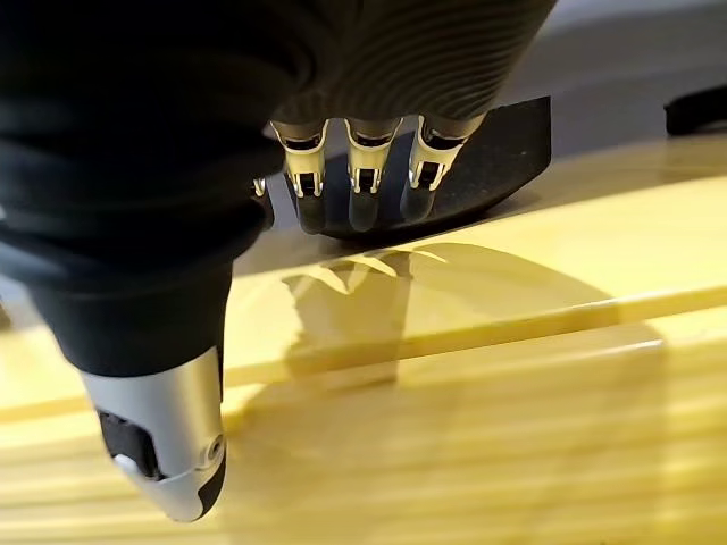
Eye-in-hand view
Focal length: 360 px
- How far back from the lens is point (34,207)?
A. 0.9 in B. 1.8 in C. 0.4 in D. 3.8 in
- B
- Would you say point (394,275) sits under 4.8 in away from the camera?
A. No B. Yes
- A
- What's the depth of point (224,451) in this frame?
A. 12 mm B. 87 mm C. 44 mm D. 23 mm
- B
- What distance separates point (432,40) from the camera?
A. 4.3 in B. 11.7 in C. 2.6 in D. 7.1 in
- C
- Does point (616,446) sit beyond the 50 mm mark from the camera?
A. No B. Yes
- B
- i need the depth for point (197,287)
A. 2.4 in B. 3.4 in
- A
